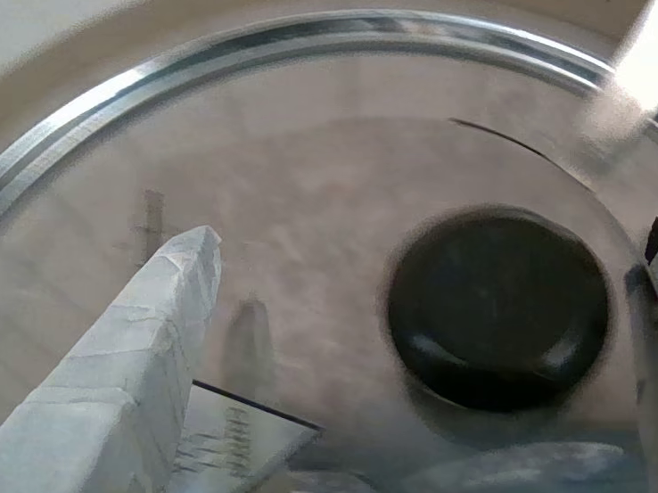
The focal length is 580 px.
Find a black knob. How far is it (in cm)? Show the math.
Pixel: (497, 308)
Edge pixels: (387, 311), (609, 311)
Size in pixels = 609 − 387 = 222 px
True size ≈ 4.4 cm
Distance from the camera = focal length × true size / size in pixels = 580 × 4.4 / 222 = 11.5 cm
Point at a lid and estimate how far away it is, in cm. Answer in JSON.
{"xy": [312, 184], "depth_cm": 16.0}
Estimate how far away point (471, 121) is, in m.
0.17
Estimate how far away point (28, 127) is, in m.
0.17
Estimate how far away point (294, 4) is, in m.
0.18
